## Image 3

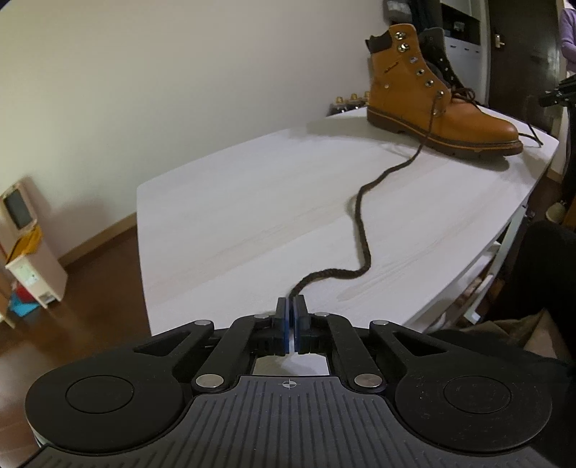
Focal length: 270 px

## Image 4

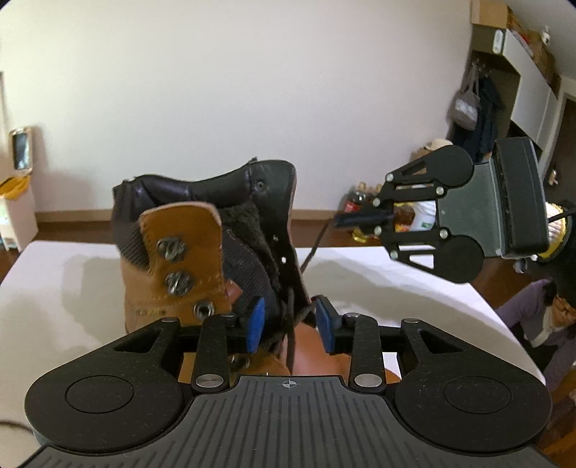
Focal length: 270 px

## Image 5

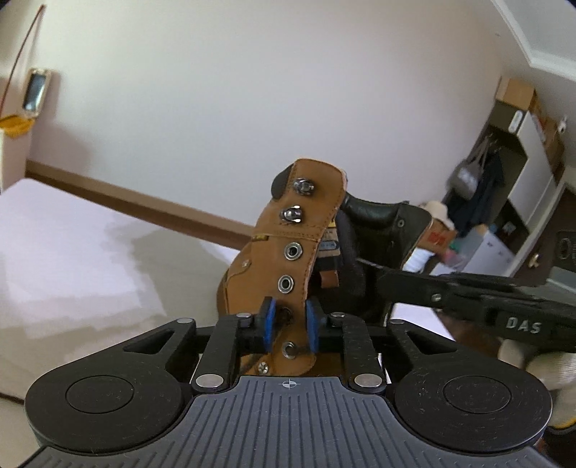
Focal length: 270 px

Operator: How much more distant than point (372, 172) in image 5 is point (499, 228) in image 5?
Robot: Around 63.0 cm, I think.
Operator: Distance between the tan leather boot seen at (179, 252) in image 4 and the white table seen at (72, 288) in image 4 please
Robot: Roughly 29.6 cm in a straight line.
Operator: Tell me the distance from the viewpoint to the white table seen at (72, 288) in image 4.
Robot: I'd estimate 28.3 cm.
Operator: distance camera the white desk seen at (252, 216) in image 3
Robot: The depth is 28.6 cm.
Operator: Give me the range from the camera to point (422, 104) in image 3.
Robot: Point (422, 104) in image 3 sits about 32.4 cm away.
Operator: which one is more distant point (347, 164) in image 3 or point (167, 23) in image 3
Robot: That would be point (167, 23) in image 3.
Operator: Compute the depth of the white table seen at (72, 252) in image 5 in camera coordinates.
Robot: Close to 21.3 cm.
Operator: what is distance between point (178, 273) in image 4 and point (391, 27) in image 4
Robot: About 187.1 cm apart.
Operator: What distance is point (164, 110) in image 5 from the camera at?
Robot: About 119.7 cm from the camera.
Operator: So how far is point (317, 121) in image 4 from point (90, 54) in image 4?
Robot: I'd say 143.4 cm.
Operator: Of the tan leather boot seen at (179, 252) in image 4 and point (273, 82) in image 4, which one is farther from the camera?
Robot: It would be point (273, 82) in image 4.
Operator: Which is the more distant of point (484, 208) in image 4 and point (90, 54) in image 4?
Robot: Point (90, 54) in image 4 lies farther out.
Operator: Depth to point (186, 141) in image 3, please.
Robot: That's 152.1 cm.
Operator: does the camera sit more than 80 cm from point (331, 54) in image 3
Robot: Yes.
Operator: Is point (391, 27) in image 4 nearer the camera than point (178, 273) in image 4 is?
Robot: No.
